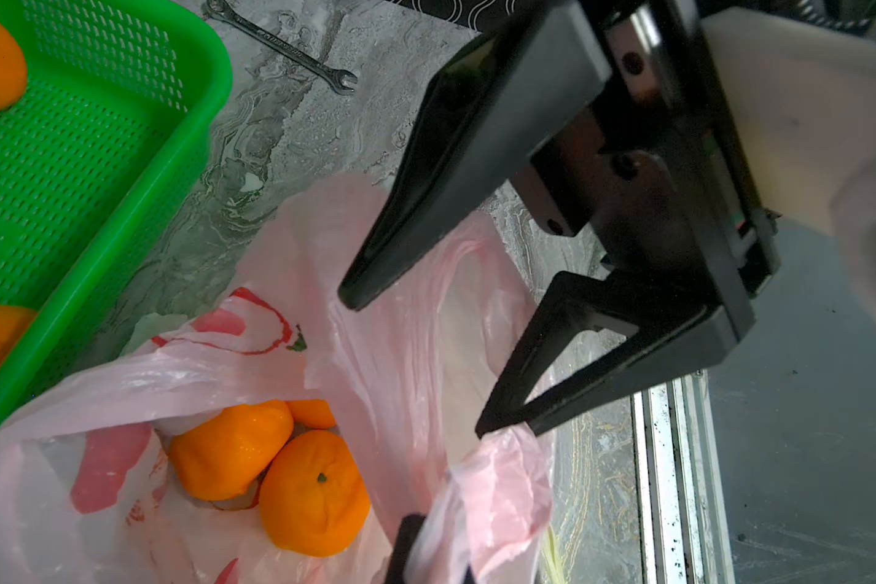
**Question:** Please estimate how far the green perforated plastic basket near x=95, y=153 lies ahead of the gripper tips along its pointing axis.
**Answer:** Approximately 12.5 inches.

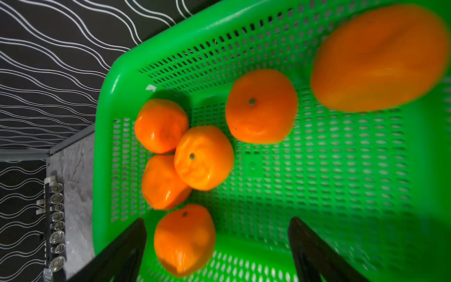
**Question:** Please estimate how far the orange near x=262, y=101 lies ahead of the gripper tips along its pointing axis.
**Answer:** Approximately 3.1 inches.

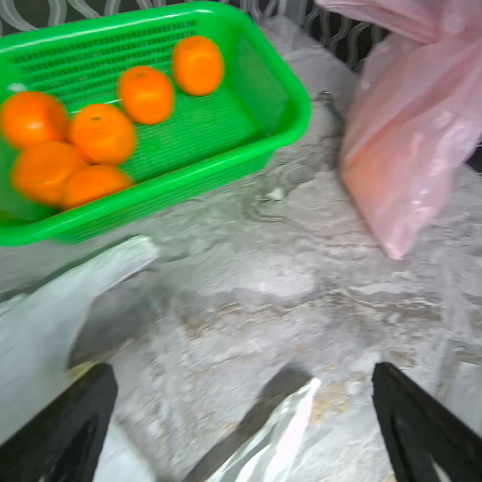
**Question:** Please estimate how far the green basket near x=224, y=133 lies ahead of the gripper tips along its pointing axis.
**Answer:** Approximately 14.8 inches.

